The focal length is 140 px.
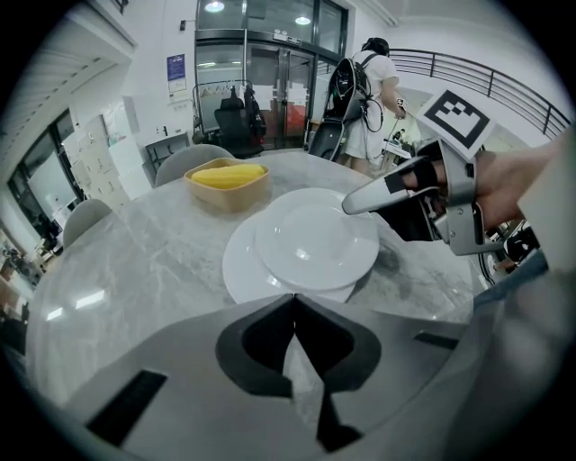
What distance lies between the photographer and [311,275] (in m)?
0.138

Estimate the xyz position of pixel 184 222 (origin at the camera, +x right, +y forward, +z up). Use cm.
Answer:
(-18.3, 19.7, 1.1)

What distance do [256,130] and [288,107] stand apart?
1322 mm

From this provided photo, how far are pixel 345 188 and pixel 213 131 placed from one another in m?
3.144

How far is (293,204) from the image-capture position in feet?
0.537

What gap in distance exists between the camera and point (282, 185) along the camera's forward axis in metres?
0.292

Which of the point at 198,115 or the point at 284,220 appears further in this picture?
the point at 198,115

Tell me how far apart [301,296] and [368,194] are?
4.95 inches

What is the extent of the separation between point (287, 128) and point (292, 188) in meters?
3.648

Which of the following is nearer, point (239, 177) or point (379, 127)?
point (239, 177)

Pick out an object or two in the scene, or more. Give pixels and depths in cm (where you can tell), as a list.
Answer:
- backpack [358, 94]
- tan square bowl [227, 195]: 19.1 cm
- smaller round white plate [316, 239]
- larger round white plate [242, 269]: 14.1 cm

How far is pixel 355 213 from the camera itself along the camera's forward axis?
15.8 cm

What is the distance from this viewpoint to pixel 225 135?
154.3 centimetres

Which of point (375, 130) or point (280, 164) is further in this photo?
point (375, 130)

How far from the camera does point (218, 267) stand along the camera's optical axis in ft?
0.488

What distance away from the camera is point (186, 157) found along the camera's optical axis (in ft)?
1.193

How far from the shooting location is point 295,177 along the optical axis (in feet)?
1.073

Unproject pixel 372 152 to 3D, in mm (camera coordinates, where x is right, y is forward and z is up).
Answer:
(587, 837, 563)
